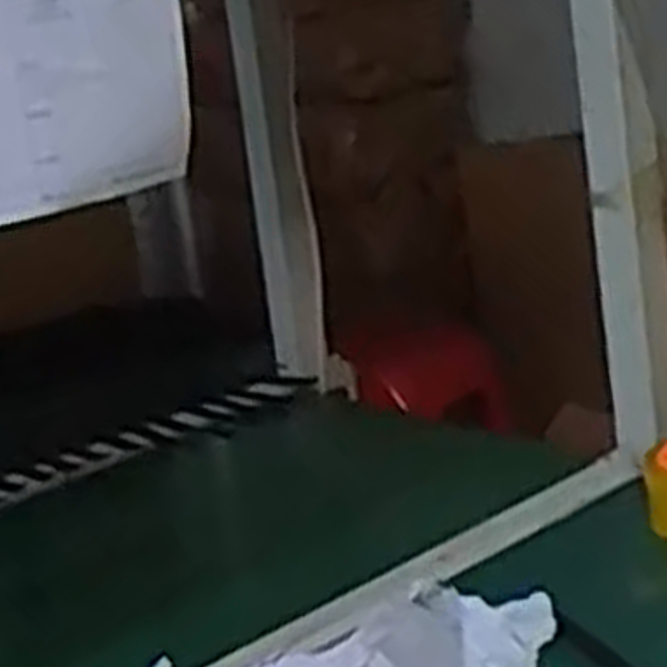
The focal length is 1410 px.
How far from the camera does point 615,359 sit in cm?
114.9

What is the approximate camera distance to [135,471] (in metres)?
1.384

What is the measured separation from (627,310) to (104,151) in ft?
1.602

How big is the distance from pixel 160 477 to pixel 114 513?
0.189 ft

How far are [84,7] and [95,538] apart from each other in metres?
0.727

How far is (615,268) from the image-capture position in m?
1.137

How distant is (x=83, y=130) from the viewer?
2.620ft

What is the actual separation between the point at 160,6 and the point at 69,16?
0.194 ft

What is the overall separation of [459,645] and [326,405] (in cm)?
88.6

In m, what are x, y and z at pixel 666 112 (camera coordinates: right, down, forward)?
(0.549, -0.364, 2.318)

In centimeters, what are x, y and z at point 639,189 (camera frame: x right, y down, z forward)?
(23.6, -11.1, 108.7)

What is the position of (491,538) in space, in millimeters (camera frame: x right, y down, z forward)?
(115, 149, 1052)

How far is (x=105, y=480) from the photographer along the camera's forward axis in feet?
4.497

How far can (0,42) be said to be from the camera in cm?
75.0

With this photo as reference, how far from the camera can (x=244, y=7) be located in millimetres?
1346

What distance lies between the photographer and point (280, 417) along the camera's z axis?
58.09 inches

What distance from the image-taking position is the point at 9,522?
51.99 inches
